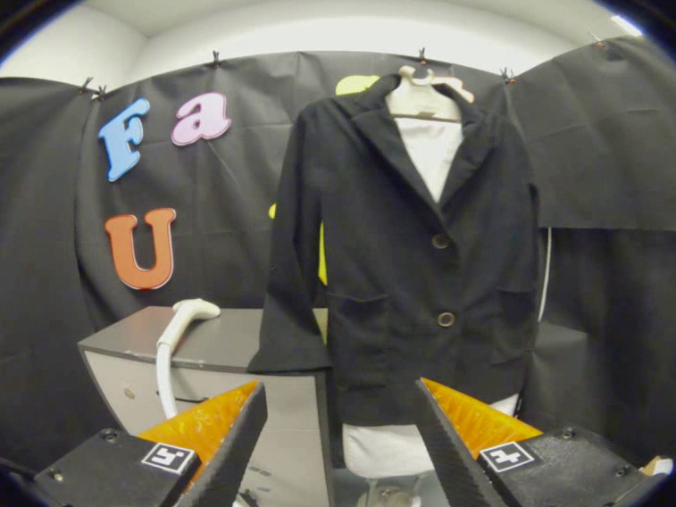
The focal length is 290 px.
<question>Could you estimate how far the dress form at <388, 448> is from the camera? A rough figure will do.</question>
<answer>0.35 m</answer>
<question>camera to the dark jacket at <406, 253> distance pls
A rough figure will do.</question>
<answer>0.38 m</answer>
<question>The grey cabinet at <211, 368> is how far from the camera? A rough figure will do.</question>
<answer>0.38 m</answer>
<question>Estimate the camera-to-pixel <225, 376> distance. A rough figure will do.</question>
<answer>0.38 m</answer>
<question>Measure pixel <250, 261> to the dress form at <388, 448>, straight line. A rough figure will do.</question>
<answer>0.67 m</answer>
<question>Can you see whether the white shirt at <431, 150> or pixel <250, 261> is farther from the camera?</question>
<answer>Pixel <250, 261></answer>
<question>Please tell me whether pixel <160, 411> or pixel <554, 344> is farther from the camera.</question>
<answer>Pixel <554, 344></answer>
